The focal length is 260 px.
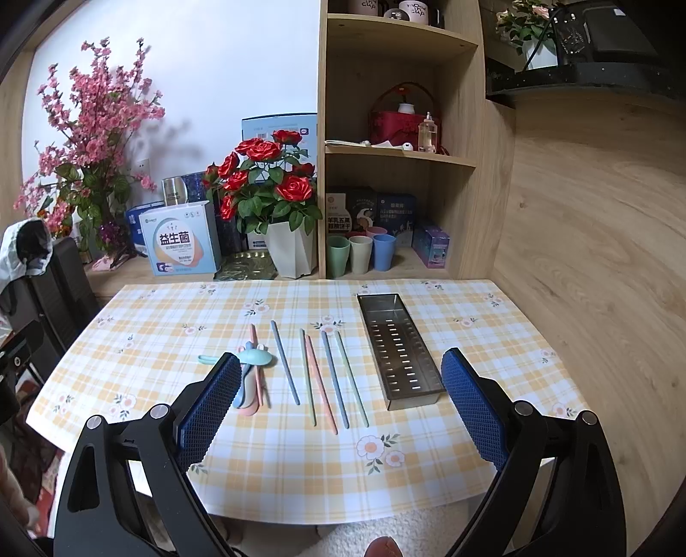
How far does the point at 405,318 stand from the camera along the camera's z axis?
529mm

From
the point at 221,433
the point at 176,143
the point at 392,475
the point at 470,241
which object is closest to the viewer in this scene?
the point at 392,475

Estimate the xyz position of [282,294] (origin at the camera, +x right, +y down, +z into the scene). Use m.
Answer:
(-0.140, 0.023, 0.659)

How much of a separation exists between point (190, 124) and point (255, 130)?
32.6 centimetres

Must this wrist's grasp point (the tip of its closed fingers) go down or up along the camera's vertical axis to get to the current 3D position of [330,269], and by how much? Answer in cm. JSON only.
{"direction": "up", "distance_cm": 8.4}

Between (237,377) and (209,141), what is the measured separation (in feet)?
3.489

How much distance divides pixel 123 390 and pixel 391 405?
19.21 inches

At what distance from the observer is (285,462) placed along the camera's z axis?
0.292 metres

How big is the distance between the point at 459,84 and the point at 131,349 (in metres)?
1.127

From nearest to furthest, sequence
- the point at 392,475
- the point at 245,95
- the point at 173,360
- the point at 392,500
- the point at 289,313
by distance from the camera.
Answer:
1. the point at 392,500
2. the point at 392,475
3. the point at 173,360
4. the point at 289,313
5. the point at 245,95

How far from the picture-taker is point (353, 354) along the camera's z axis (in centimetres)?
48.0

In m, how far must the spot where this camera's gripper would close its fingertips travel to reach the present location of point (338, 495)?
0.257

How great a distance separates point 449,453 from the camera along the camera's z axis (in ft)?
0.965

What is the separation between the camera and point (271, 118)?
2.480ft

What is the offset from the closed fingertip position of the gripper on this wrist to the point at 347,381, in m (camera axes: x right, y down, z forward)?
(0.015, 0.126, 0.295)

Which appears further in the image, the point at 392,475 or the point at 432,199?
the point at 432,199

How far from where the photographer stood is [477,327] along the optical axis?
1.785 ft

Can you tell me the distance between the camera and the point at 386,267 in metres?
0.825

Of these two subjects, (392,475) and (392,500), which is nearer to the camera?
(392,500)

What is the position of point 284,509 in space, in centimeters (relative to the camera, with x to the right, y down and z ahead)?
(-6.5, 27.3, 23.2)

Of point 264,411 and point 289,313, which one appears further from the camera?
point 289,313

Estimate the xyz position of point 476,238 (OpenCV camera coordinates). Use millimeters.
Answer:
(406, -140, 698)

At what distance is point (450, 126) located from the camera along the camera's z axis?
0.686 meters

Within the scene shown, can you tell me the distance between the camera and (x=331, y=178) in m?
0.929

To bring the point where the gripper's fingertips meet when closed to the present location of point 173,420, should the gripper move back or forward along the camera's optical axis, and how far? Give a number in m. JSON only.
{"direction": "back", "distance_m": 0.065}

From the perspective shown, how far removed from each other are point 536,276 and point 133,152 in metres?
1.568

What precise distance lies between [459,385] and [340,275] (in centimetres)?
70.8
